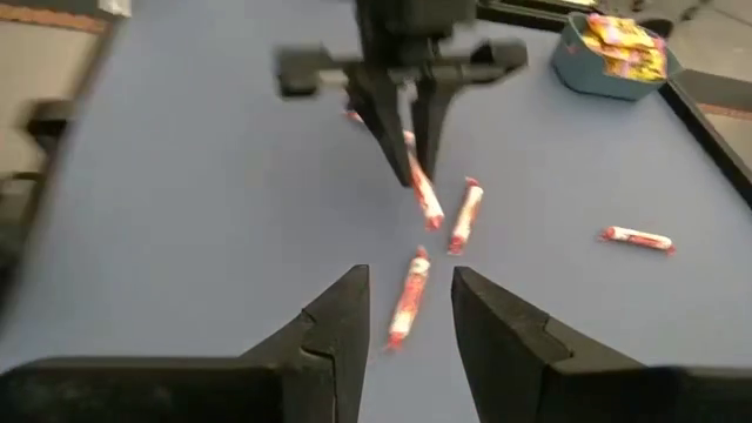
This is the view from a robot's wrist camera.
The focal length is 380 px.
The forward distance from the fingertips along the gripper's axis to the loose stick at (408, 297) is 147 millimeters.
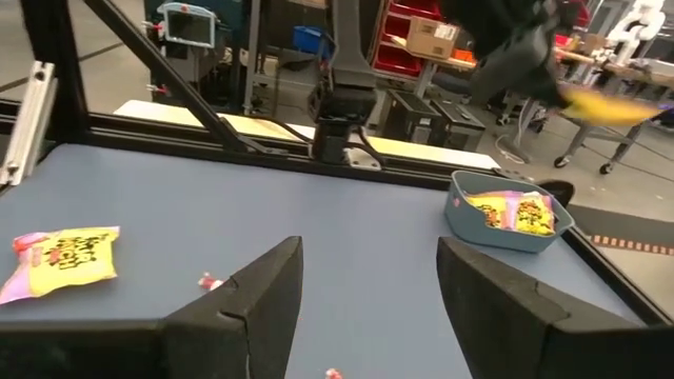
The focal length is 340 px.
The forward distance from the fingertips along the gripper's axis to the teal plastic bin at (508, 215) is 309 millimeters.
